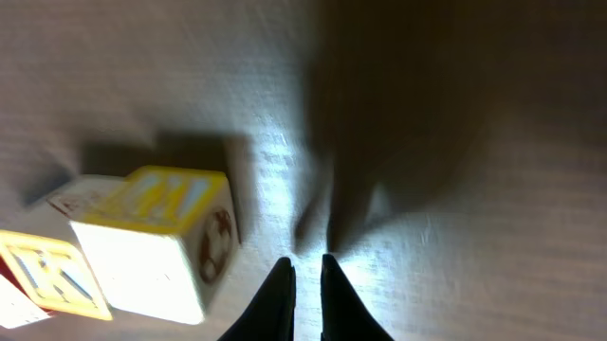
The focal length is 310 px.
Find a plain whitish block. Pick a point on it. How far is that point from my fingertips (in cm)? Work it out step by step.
Where the fingertips would meet: pixel (300, 282), depth: about 9.5 cm
Plain whitish block: pixel (156, 233), depth: about 7.1 cm
Forward = object depth - fingertip depth = 7.1 - 9.5 = -2.4 cm
Right of the fingertips: about -3.3 cm
Down from the fingertips: about -2.0 cm
Total distance = sqrt(forward^2 + right^2 + down^2) = sqrt((-2.4)^2 + (-3.3)^2 + (-2.0)^2) = 4.5 cm
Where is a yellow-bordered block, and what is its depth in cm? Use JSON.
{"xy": [45, 260], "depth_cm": 8.3}
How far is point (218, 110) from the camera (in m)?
0.083
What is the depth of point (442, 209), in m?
0.082
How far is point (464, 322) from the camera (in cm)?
10.0
